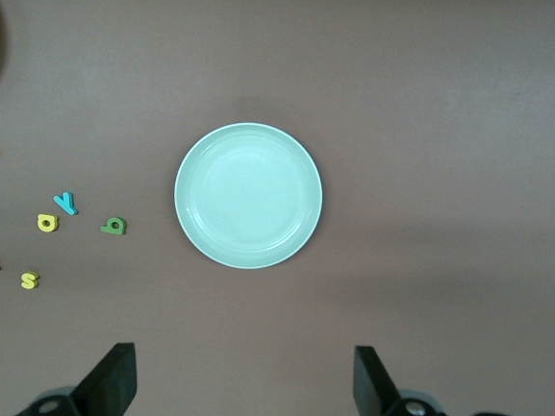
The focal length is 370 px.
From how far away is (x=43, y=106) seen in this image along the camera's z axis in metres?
0.509

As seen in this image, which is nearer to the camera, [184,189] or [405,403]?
[405,403]

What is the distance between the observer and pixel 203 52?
0.497 m

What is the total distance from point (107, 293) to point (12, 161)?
232mm

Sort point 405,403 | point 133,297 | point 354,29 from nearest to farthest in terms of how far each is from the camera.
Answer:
point 405,403
point 354,29
point 133,297

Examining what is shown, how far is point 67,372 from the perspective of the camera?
0.578 metres

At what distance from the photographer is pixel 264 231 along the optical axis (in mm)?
531

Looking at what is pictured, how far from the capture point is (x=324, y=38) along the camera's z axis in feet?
1.619

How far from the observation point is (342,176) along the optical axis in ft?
1.716

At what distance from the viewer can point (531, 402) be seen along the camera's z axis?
57.7cm

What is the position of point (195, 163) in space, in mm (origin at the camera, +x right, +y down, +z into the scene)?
(-111, -60, 505)

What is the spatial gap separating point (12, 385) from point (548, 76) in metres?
0.917

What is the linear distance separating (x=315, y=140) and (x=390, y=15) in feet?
0.609

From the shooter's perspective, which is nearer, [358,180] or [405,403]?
[405,403]

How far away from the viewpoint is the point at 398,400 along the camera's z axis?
0.368ft

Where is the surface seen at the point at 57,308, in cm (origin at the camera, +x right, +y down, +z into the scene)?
(-33.9, 15.6, 56.0)

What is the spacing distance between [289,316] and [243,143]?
0.264 metres

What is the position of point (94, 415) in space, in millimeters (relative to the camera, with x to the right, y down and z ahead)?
(-57, 65, 113)

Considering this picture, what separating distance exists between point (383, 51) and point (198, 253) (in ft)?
1.235

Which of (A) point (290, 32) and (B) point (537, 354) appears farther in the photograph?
(B) point (537, 354)

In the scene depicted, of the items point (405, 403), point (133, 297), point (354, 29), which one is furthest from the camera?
point (133, 297)

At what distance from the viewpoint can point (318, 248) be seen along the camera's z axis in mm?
540

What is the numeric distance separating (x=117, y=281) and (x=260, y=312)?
0.219 m
